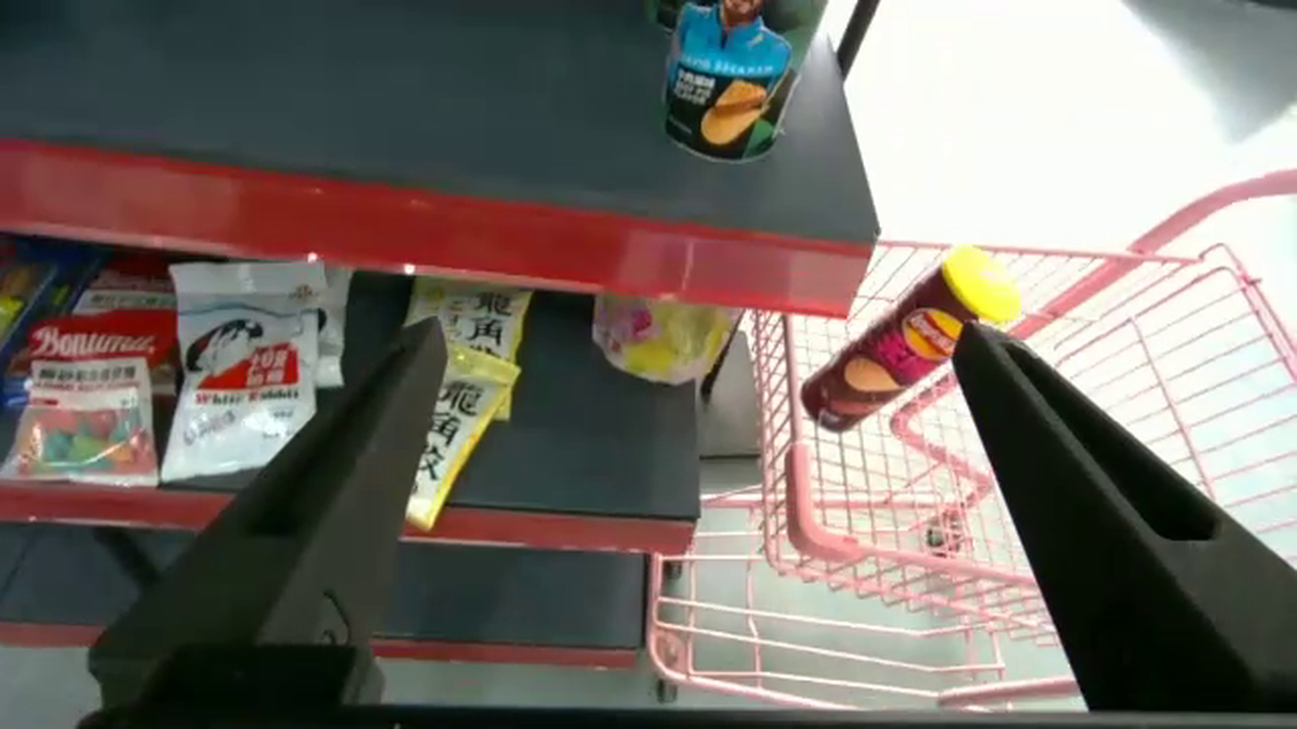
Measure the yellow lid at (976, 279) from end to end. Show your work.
Physical span ≈ 6.5 cm
Edge pixels: (950, 253), (1014, 317)
Span in the image = sqrt((1014 - 950)^2 + (317 - 253)^2) = 91 px
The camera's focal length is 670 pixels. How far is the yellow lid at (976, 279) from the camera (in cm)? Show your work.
Depth = focal length * physical span / span in the image = 670 * 6.5 / 91 = 47.9 cm
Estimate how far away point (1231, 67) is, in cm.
262.2
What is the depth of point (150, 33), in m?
0.328
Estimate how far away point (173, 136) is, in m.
0.287
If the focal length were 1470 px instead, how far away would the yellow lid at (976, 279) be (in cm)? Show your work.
Depth = focal length * physical span / span in the image = 1470 * 6.5 / 91 = 105.0 cm
